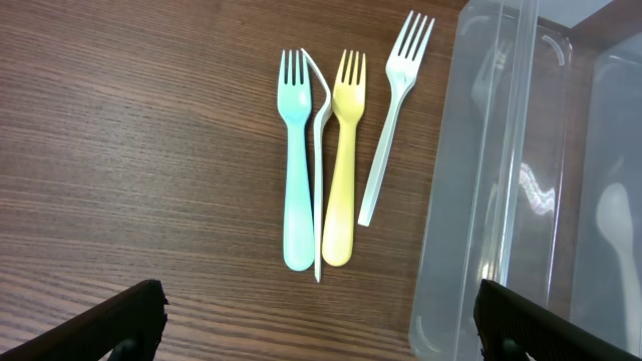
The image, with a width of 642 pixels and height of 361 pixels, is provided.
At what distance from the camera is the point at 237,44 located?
245mm

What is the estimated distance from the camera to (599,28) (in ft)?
0.912

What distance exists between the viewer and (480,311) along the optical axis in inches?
3.64

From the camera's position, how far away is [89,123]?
22.2 centimetres

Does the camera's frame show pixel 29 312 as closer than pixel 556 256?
Yes

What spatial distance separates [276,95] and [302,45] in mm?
46

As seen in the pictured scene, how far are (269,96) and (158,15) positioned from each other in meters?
0.100

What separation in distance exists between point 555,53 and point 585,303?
0.217m

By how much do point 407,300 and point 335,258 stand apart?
65mm

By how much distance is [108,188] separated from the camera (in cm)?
21.9

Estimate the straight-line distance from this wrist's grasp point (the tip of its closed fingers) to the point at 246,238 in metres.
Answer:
0.144

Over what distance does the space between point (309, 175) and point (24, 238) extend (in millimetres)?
190

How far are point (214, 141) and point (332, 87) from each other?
98 millimetres

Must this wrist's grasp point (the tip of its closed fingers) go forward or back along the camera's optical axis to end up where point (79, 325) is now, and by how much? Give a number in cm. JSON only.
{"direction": "back", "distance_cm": 2.9}

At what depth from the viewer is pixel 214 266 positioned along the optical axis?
224mm

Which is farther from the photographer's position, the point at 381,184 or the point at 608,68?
the point at 608,68

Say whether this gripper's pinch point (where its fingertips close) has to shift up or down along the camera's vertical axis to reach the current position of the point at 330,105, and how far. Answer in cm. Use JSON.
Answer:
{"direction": "up", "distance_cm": 9.1}

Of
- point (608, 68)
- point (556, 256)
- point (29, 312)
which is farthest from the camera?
point (608, 68)

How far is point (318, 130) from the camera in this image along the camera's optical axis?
0.241 meters

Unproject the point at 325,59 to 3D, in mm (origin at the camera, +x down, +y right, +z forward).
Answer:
(-96, 3, 255)

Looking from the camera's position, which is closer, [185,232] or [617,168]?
[185,232]

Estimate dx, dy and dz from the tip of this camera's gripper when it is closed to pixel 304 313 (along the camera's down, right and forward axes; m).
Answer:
(0.060, -0.011, 0.135)

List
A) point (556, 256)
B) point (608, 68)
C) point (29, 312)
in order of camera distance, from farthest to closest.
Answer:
point (608, 68)
point (556, 256)
point (29, 312)

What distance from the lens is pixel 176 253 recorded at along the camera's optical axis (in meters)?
0.221

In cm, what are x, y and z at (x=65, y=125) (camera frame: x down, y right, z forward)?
(-3.8, -17.4, 21.9)

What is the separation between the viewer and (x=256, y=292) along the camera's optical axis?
226mm

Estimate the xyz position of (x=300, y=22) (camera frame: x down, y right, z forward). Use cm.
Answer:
(-12.5, -1.6, 25.6)
